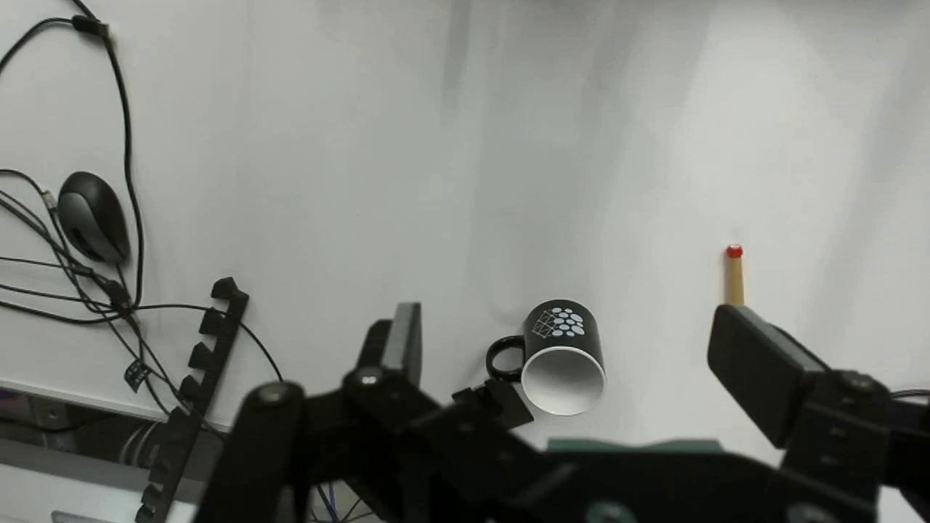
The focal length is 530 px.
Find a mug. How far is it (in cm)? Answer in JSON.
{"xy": [563, 327], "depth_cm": 55.0}
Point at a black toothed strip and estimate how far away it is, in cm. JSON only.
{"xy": [207, 370], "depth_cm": 72.4}
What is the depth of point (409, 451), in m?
0.097
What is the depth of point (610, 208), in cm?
56.0
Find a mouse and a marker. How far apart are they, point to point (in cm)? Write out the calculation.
Mouse: pixel (93, 217), depth ≈ 62.5 cm
Marker: pixel (736, 279), depth ≈ 55.9 cm
Gap in the image plane ≈ 72.4 cm
Depth gap = 62.5 − 55.9 = 6.6 cm
Straight-line distance = √(gap in the image plane² + depth gap²) = √(72.4² + 6.6²) = 72.7 cm
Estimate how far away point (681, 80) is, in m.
0.502
